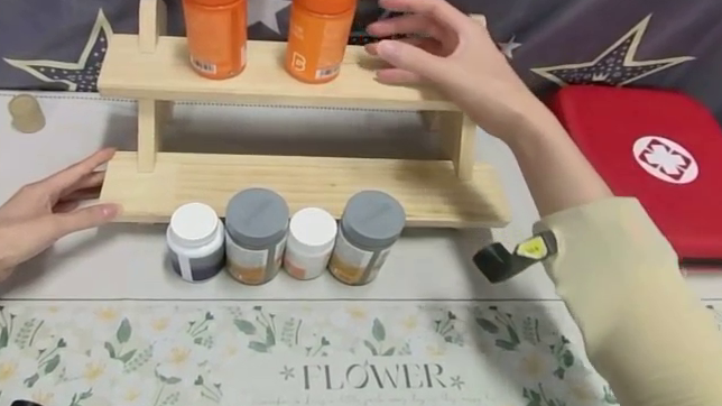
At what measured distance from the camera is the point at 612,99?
65.1 cm

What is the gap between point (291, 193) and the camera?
521 mm

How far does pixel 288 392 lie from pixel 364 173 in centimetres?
23.3

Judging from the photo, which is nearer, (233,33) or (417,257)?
(233,33)

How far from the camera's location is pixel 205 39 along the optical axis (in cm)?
42.8

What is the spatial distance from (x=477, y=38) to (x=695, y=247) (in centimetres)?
31.0

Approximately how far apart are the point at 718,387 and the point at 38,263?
52.0 cm

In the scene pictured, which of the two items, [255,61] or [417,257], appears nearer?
[255,61]

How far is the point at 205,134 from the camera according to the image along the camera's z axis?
586 millimetres

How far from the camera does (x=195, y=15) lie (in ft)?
1.347

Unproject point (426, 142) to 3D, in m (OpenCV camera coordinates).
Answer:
(0.075, -0.079, 0.636)

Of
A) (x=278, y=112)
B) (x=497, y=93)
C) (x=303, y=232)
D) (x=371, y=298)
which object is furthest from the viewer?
(x=278, y=112)

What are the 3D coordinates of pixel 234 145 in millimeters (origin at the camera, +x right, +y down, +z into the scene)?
(-140, -70, 583)

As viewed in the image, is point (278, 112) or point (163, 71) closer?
point (163, 71)

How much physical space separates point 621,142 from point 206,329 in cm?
48.2

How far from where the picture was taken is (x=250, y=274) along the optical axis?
0.494m

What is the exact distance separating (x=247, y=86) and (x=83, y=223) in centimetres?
19.4

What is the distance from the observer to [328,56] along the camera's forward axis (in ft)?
1.511

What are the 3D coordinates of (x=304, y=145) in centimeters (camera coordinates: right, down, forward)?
(-6.4, -7.1, 60.0)

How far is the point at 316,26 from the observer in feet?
1.407

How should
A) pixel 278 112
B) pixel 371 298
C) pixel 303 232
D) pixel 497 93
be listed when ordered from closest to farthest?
pixel 497 93 < pixel 303 232 < pixel 371 298 < pixel 278 112

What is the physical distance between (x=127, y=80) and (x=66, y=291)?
0.710ft

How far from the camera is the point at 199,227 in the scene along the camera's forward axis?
44.5cm
